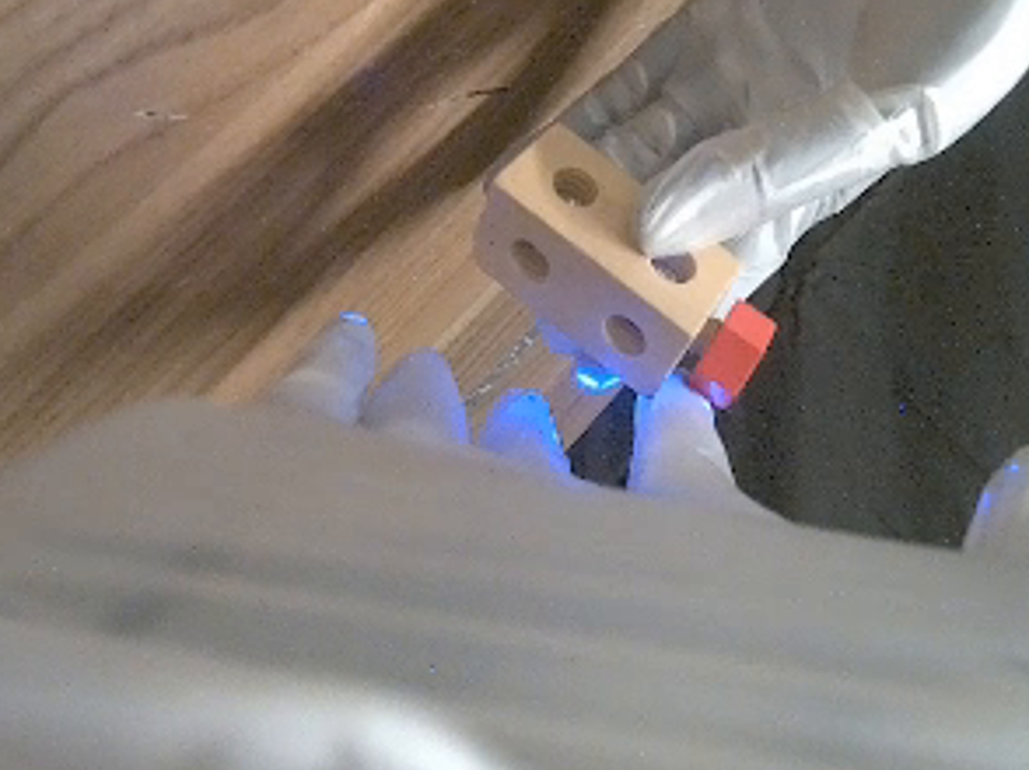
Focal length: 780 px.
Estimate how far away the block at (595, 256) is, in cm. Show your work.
Actual size: about 6.6 cm
Opposite edges: (497, 179), (695, 334)
Apparent size = sqrt((695 - 497)^2 + (334 - 179)^2) = 251 px
Depth = focal length * actual size / apparent size = 780 * 6.6 / 251 = 20.5 cm
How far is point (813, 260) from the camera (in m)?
0.761
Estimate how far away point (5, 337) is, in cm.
18.8
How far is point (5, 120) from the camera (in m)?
0.158
